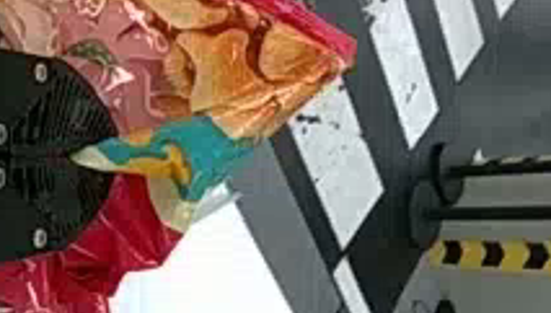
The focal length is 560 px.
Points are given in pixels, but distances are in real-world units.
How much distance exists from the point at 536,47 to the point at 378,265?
9.797ft

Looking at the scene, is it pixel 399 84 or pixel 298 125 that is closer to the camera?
pixel 298 125

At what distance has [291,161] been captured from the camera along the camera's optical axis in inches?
76.05

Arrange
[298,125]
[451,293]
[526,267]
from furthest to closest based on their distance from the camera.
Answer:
1. [451,293]
2. [526,267]
3. [298,125]

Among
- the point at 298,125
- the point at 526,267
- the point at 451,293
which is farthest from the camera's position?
the point at 451,293

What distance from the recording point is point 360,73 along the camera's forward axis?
2315 mm

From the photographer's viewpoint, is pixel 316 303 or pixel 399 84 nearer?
pixel 316 303

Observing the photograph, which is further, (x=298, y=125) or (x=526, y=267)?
(x=526, y=267)

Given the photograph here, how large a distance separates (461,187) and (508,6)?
5.410 feet

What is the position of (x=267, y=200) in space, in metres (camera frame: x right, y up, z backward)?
(-0.024, -0.142, -1.825)

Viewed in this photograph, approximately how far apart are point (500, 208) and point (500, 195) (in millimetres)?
547

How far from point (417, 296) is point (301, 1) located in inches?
56.96

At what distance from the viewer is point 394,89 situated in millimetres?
2532

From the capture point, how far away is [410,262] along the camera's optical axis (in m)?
2.547

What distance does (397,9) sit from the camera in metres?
2.594

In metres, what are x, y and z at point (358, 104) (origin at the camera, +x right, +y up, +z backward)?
(0.339, 0.212, -2.289)

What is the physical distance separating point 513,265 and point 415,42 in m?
1.135

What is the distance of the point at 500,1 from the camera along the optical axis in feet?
12.379

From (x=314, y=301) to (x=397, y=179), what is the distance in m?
0.775

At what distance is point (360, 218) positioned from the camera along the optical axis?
88.45 inches

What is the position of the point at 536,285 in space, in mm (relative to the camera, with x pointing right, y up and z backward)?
(1153, -571, -2448)

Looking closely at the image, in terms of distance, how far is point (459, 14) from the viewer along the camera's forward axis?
3.186 metres

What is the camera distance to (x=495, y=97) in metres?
3.600
